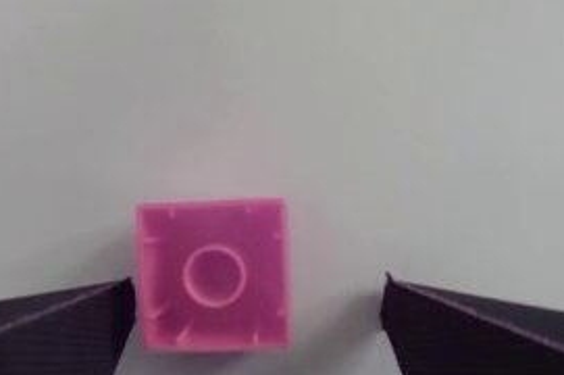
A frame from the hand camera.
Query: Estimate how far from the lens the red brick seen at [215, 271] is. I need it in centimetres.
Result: 9.6
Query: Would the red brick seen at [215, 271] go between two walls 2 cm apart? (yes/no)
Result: No.
